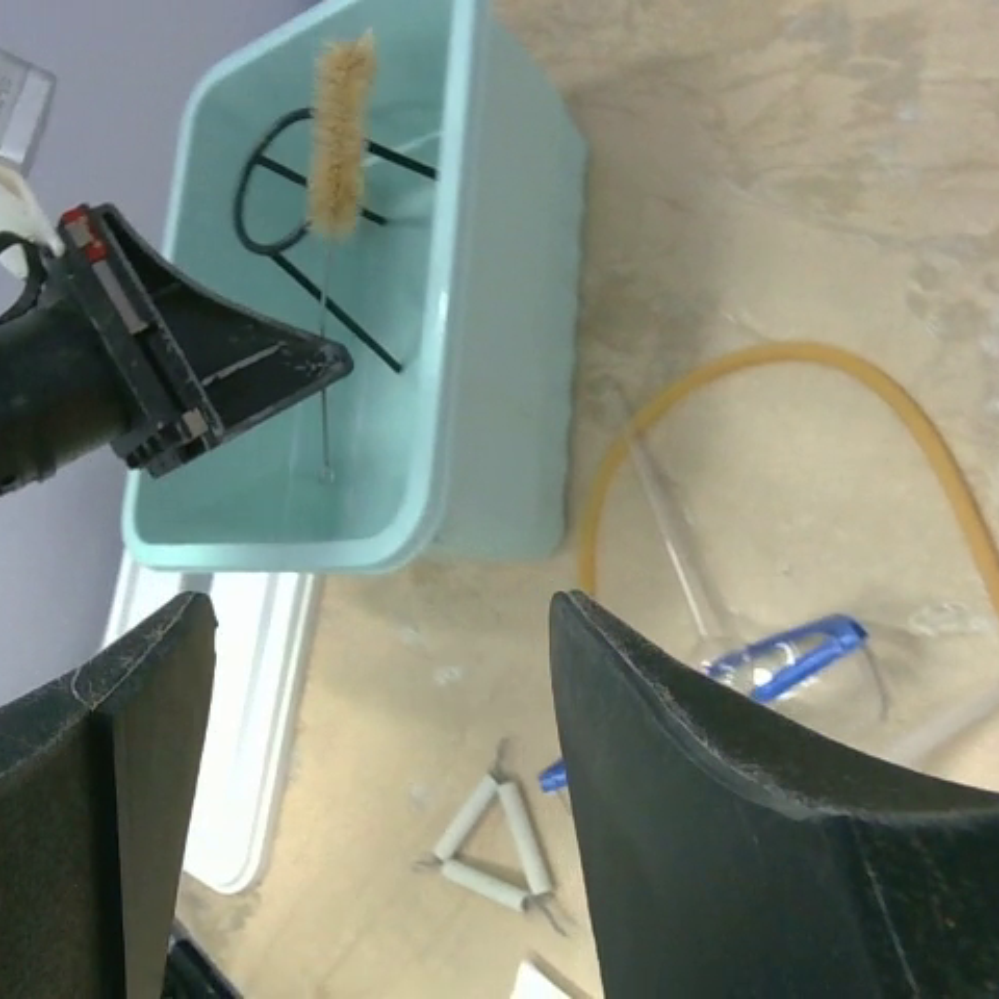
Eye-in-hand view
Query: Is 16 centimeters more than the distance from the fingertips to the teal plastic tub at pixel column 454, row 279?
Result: No.
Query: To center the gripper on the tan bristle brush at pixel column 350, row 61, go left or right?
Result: Left.
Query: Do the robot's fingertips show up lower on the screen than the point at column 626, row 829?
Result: No.
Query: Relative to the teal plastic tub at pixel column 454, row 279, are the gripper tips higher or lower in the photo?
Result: Lower.
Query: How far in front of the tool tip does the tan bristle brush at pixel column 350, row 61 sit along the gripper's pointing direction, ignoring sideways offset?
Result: 11.9 inches.
